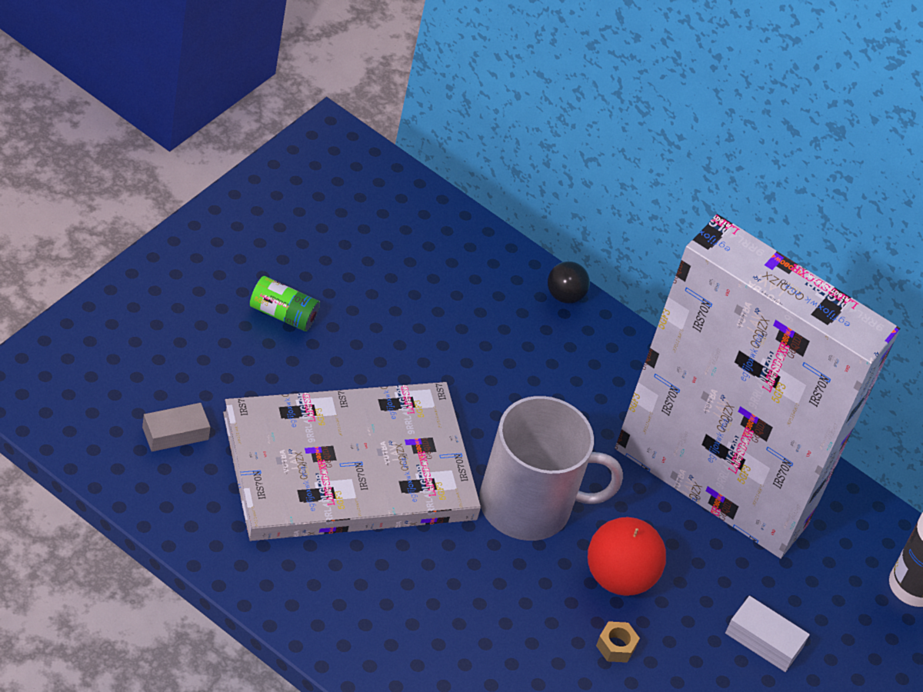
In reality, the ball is 0.04m wide.
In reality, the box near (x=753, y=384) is 0.20m wide.
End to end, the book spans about 0.22m.
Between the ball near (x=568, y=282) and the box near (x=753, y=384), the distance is 0.31m.
